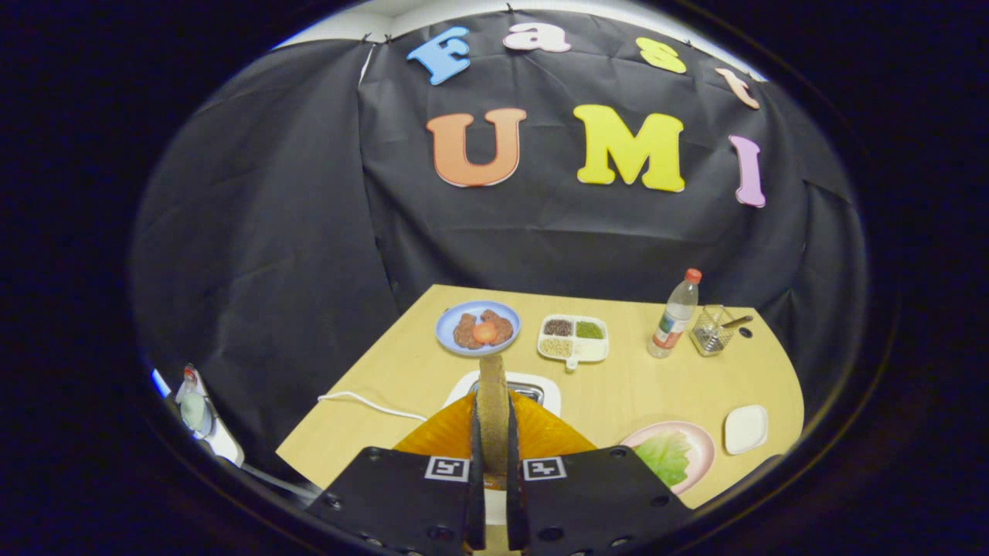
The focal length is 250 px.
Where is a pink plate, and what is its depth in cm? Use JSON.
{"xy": [637, 437], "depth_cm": 26.8}
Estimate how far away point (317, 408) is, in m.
0.32
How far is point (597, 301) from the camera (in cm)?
71.7
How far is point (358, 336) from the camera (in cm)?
82.1
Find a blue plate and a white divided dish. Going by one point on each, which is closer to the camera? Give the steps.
Blue plate: at (475, 307), depth ~ 66.4 cm
White divided dish: at (589, 348), depth ~ 49.7 cm
Comparison: 49.7 < 66.4
Closer: white divided dish
